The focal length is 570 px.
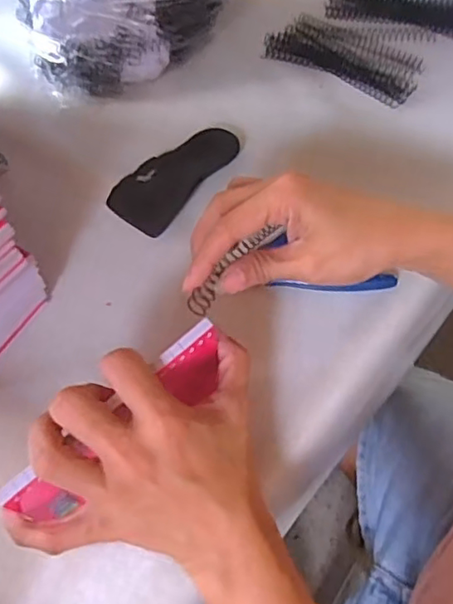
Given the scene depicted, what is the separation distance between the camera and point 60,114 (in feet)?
1.751

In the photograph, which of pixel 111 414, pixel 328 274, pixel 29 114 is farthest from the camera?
pixel 29 114

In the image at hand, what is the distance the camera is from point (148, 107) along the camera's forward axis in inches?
20.94

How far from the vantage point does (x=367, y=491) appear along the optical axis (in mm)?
556

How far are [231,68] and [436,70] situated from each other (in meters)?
0.198

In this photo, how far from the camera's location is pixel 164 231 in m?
0.448

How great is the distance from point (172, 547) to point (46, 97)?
42.4 cm

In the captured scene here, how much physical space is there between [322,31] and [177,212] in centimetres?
26.9

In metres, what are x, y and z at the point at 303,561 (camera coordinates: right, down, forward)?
(0.147, 0.483, 1.114)

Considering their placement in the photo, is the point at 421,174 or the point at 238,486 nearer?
the point at 238,486

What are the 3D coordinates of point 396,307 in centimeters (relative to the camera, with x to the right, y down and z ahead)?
(11.8, 0.3, 39.1)

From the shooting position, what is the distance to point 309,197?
303 mm

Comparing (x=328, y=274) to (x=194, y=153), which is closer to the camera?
(x=328, y=274)

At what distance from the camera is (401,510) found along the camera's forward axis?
1.628ft

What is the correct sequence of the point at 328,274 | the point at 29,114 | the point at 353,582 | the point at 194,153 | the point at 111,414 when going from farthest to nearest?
the point at 353,582 → the point at 29,114 → the point at 194,153 → the point at 328,274 → the point at 111,414

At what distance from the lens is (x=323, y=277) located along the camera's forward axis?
317 millimetres

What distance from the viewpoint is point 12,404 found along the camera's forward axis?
38.7cm

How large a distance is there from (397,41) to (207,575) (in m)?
0.500

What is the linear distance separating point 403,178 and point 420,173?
0.048 ft

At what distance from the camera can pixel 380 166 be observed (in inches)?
18.99

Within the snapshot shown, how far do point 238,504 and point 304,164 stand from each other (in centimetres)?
30.1

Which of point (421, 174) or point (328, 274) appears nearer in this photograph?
point (328, 274)

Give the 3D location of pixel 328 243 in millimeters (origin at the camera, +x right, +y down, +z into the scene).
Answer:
(56, -32, 306)
